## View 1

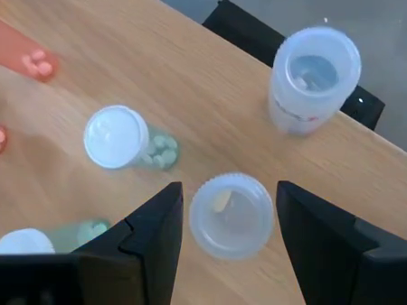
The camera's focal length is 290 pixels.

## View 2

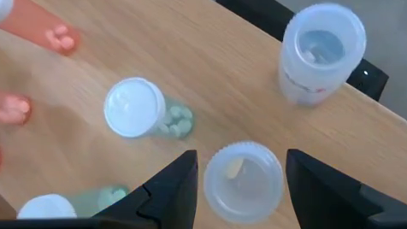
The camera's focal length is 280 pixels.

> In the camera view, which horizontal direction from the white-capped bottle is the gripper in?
left
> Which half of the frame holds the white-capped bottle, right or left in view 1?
right
